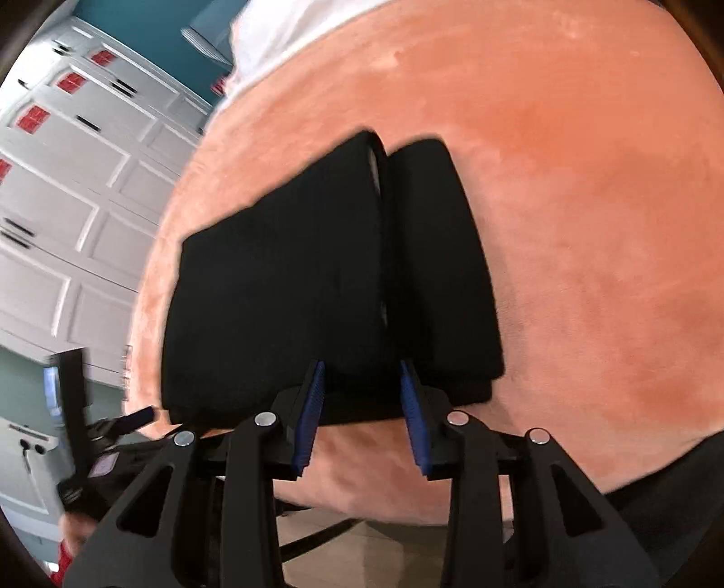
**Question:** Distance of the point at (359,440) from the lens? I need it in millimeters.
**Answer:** 151 millimeters.

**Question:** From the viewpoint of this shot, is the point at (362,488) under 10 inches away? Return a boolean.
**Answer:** True

